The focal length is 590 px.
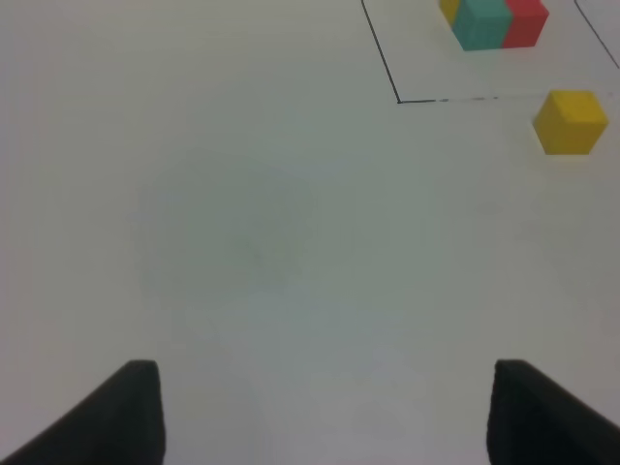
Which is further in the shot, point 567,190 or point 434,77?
point 434,77

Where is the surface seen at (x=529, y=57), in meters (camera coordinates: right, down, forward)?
(0.213, -0.178, 0.589)

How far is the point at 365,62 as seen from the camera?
0.560m

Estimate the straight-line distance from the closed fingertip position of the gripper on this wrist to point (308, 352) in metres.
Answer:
0.254

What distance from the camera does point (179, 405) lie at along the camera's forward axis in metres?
0.345

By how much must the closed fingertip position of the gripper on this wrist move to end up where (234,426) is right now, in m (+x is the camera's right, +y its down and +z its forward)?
(-0.050, 0.080, 0.217)

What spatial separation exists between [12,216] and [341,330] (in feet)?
0.798

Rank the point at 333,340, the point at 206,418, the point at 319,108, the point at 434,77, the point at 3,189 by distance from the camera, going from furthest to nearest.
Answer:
the point at 434,77, the point at 319,108, the point at 3,189, the point at 333,340, the point at 206,418

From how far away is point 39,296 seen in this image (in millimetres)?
379

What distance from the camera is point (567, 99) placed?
1.616 ft

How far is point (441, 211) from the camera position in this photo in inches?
17.97

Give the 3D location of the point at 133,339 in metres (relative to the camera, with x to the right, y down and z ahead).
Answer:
(-0.113, 0.064, 0.367)

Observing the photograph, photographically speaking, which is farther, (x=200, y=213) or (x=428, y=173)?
(x=428, y=173)

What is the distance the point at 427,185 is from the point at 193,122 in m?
0.200

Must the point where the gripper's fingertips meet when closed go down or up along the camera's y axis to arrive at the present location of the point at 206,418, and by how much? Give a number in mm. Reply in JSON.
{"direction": "down", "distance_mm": 76}

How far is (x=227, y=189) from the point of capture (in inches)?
17.69

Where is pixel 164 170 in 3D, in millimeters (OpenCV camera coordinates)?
(-117, -51, 455)

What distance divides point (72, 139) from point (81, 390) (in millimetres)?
211

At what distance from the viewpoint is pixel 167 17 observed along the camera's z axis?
0.572 meters

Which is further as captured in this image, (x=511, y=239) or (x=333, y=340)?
(x=511, y=239)

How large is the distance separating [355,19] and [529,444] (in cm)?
55.9

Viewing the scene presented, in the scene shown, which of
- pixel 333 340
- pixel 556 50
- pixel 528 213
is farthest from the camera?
pixel 556 50

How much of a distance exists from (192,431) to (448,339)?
0.171 meters

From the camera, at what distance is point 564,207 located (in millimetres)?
471

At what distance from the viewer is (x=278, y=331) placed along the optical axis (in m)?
0.380

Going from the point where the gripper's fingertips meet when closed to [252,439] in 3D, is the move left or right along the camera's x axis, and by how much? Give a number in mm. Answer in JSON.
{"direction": "left", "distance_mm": 39}

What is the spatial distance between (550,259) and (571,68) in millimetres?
247
